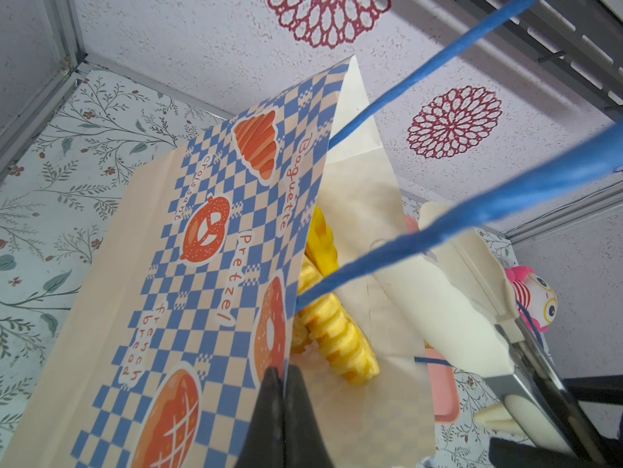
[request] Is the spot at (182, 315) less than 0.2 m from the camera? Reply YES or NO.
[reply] YES
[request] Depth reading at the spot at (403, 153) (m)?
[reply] 0.650 m
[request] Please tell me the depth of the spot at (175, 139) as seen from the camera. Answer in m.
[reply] 0.450 m
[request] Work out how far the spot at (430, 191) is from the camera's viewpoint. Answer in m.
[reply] 0.756 m
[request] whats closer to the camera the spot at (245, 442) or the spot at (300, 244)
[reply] the spot at (245, 442)
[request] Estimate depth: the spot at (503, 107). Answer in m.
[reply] 0.552 m
